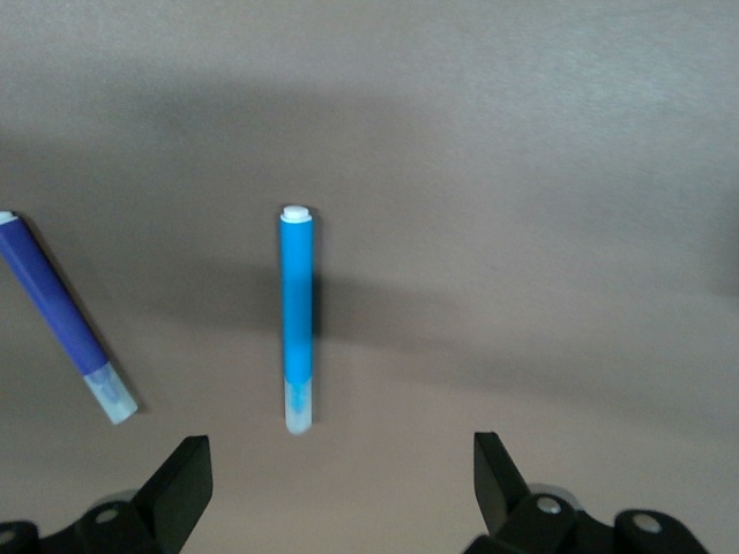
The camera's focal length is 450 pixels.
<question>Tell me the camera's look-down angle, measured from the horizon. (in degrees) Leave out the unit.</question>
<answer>68</answer>
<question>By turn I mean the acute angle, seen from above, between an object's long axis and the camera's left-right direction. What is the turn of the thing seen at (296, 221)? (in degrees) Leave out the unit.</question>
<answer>87</answer>
